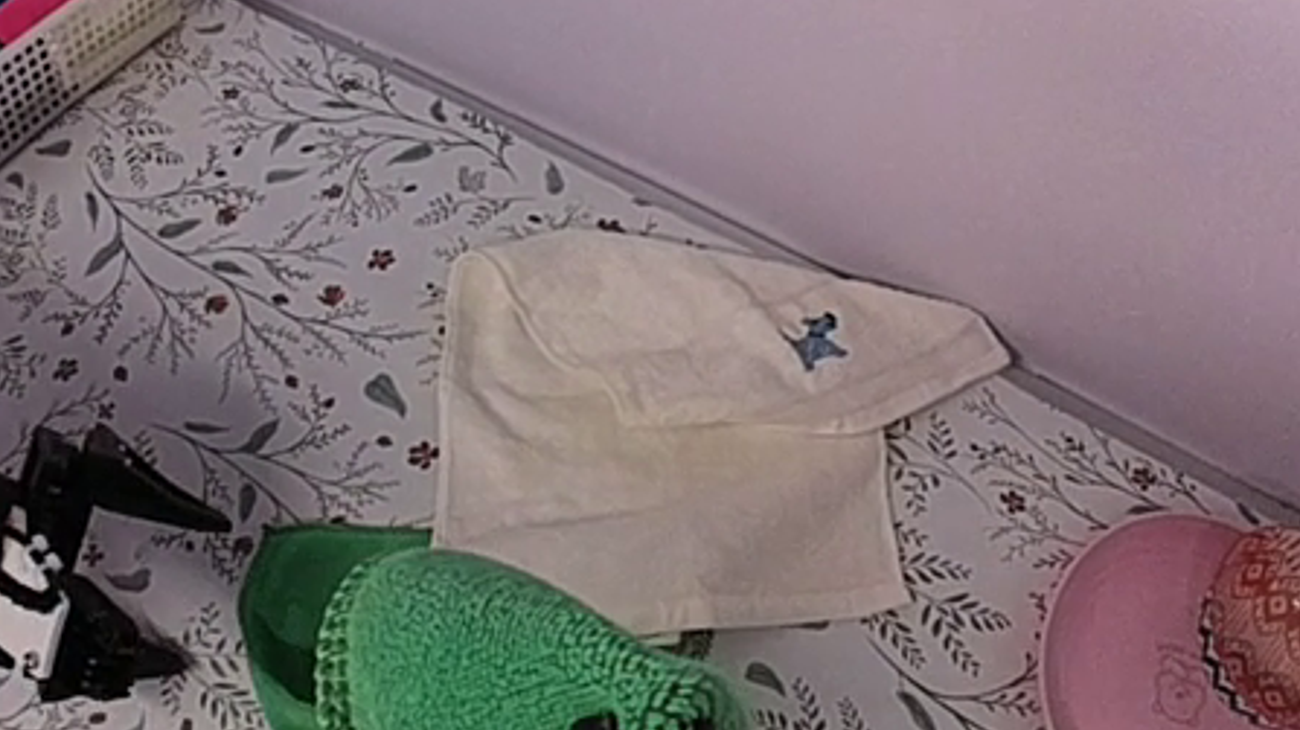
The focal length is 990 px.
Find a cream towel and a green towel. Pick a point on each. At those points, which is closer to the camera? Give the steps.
Cream towel: at (661, 411), depth ~ 51.3 cm
Green towel: at (460, 667), depth ~ 10.6 cm
Compare the depths: 10.6 < 51.3
Closer: green towel
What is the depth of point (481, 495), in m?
0.504
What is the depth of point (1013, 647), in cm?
46.2
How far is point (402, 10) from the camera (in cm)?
70.7
